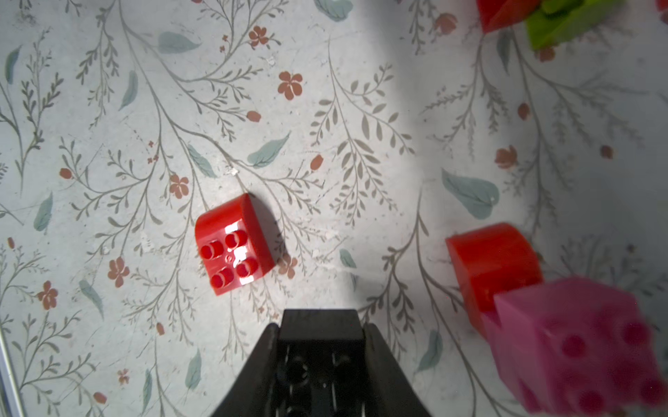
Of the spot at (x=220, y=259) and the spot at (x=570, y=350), the spot at (x=220, y=259) is lower.
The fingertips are 0.048 m off the table.
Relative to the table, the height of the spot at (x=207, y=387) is 0.000 m.
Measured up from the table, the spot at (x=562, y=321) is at 0.056 m.
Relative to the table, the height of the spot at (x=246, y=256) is 0.018 m.
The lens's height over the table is 0.141 m.
